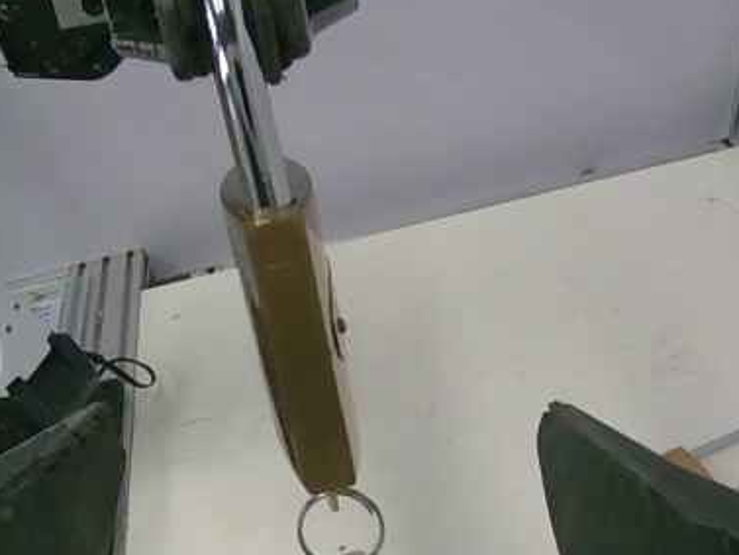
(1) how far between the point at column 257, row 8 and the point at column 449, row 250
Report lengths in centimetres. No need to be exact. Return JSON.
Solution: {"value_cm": 69}
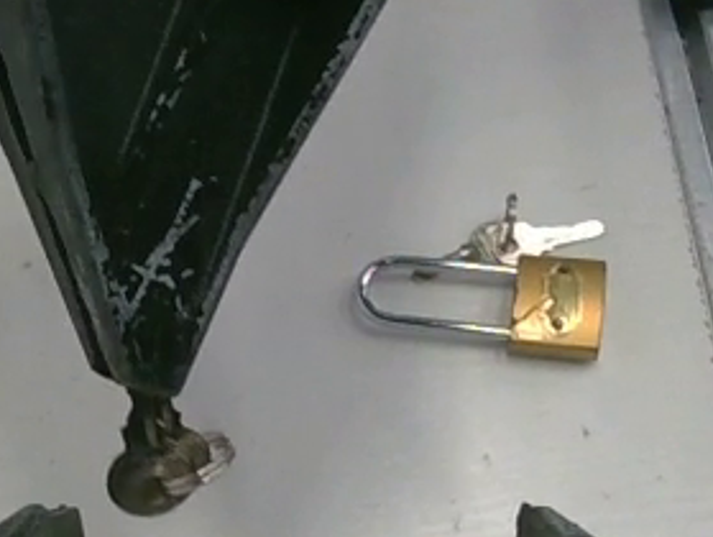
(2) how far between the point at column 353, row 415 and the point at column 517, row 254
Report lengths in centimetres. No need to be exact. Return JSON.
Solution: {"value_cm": 7}
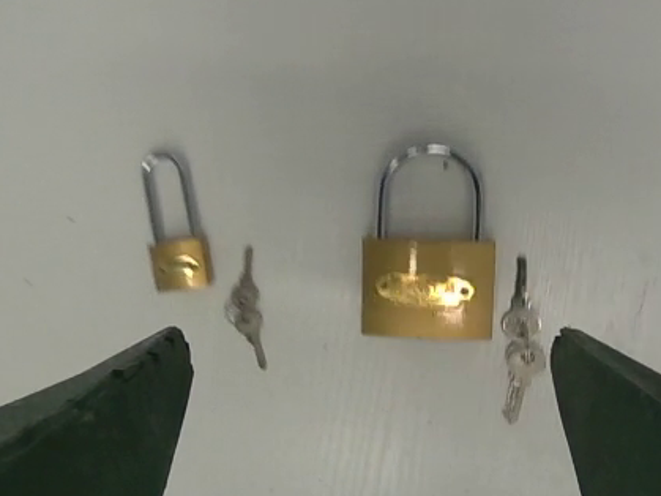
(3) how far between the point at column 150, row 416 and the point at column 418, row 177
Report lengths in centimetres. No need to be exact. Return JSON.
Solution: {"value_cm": 22}
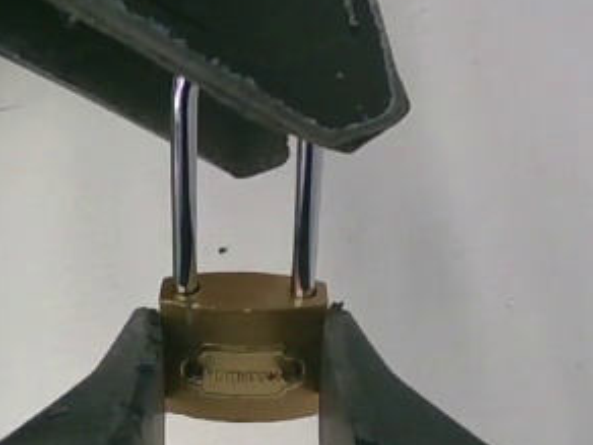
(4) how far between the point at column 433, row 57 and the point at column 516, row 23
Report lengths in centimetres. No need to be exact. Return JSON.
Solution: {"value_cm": 5}
